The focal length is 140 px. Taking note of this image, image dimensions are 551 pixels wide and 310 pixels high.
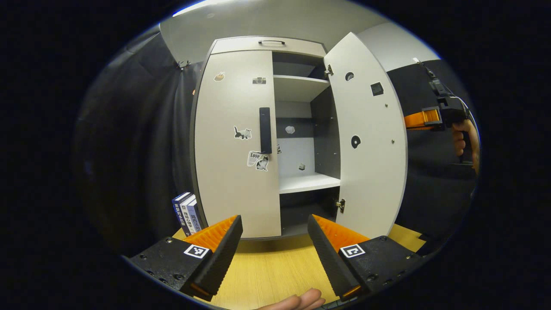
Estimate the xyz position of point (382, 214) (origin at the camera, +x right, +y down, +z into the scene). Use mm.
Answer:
(287, 176, 253)

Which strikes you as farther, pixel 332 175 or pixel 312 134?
pixel 312 134

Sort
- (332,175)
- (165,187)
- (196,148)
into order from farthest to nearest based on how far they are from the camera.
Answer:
(165,187) > (332,175) > (196,148)

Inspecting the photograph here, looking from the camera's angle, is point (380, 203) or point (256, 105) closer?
point (380, 203)

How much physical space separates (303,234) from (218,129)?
0.488 meters

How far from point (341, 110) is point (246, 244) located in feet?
2.337

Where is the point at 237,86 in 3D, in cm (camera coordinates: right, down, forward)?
(-11.8, -24.8, 36.7)

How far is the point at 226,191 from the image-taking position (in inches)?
14.90

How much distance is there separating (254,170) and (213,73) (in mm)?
398

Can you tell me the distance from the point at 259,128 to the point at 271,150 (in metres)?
0.079

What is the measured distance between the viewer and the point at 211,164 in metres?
0.370

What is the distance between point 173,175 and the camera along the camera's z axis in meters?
0.747

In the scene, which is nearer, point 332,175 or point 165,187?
point 332,175

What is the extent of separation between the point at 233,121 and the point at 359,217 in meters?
0.520

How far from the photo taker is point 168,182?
69.9cm

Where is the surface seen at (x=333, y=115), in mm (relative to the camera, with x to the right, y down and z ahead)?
(229, -184, 485)

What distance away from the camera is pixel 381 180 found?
27.2cm

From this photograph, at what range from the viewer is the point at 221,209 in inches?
14.86

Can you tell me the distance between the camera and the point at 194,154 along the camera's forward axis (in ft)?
1.185

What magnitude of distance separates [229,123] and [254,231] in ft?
1.304

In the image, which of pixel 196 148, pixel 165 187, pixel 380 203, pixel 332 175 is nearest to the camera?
pixel 380 203

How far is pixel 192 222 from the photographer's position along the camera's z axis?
0.437 meters

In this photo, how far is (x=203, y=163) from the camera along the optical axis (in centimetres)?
36.7
